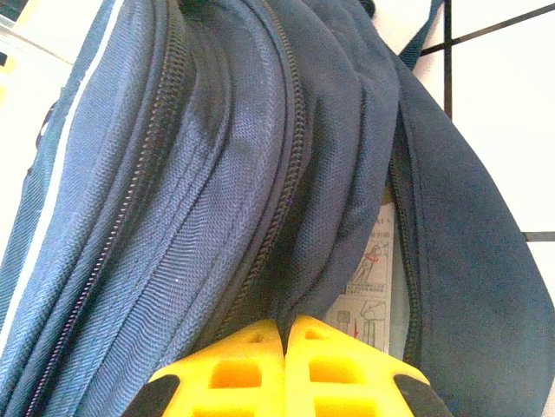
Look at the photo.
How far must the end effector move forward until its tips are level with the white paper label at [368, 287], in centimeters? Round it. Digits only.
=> 4
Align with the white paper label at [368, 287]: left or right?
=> right
